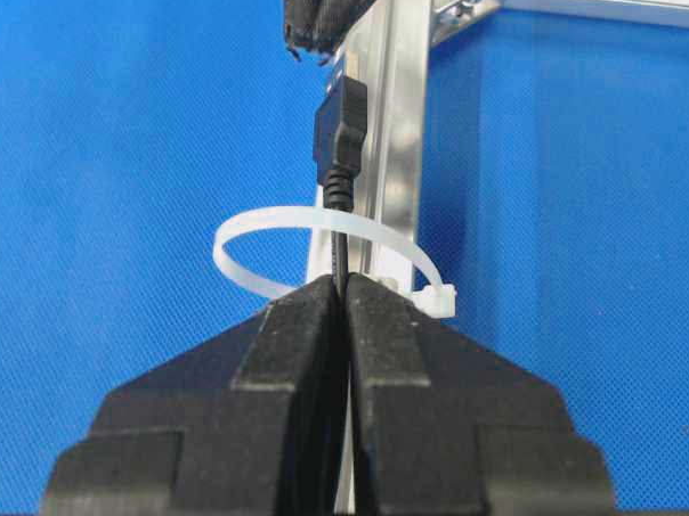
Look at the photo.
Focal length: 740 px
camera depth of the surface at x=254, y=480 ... 2.6 inches
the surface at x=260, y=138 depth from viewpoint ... 9.8 inches
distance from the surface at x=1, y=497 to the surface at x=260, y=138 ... 5.2 inches
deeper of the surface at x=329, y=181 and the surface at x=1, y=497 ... the surface at x=1, y=497
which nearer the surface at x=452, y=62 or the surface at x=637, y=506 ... the surface at x=637, y=506
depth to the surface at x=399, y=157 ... 8.6 inches
